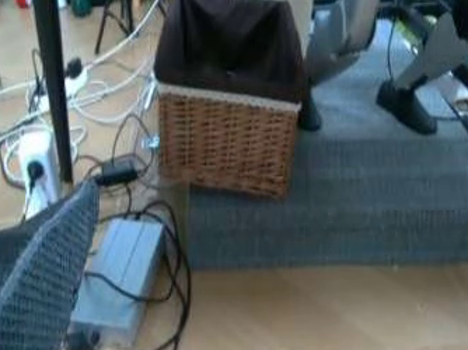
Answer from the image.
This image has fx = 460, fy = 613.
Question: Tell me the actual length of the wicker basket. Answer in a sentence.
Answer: The actual length of the wicker basket is close to 11.5 in.

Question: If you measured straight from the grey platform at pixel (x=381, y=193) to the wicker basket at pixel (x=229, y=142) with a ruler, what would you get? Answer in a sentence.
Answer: The wicker basket at pixel (x=229, y=142) lies at a distance from the grey platform at pixel (x=381, y=193) of about 14.9 in.

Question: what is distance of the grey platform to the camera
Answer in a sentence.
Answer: Relative to the camera, the grey platform sits at a depth of 42.5 in.

